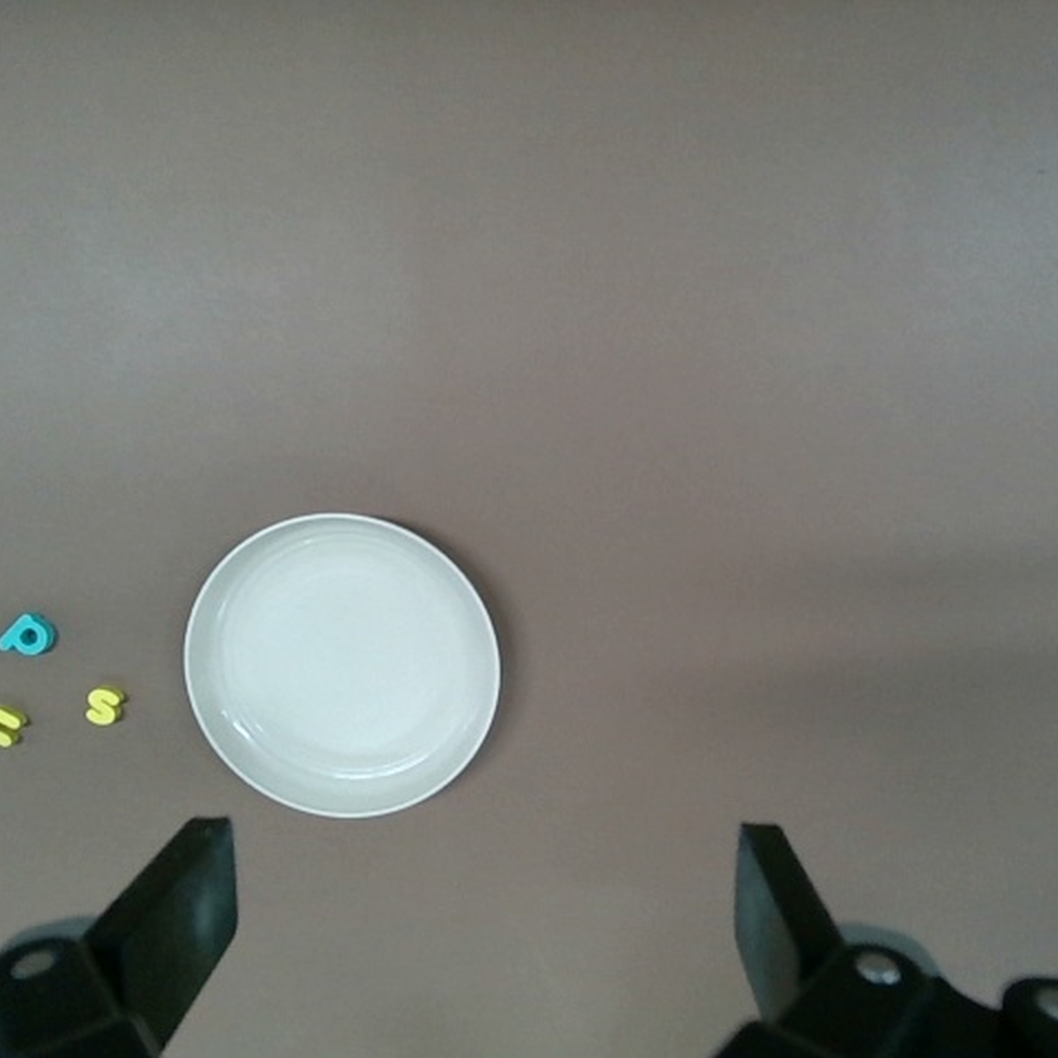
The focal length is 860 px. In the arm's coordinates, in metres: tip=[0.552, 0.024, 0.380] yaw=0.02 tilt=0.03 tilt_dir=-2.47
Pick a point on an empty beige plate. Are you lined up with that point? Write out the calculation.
Empty beige plate: at (344, 664)
Where the gripper would land: (540, 546)
Offset right in the image: about -0.128 m
Offset up in the image: about -0.076 m
Image right, in the arm's axes = (cos(yaw), sin(yaw)) = (cos(0.02), sin(0.02)) = (1.000, 0.020)
Image up, in the arm's axes = (-sin(yaw), cos(yaw)) = (-0.020, 1.000)
Move = offset right * image right + offset up * image up = -0.128 * (1.000, 0.020) + (-0.076) * (-0.020, 1.000) = (-0.126, -0.079) m
Target = tip + move = (0.552, 0.024) + (-0.126, -0.079) = (0.426, -0.055) m
Distance to move = sqrt((-0.126)^2 + (-0.079)^2) = 0.149 m
Lined up (within 0.02 m)? 0.149 >= 0.02, so no
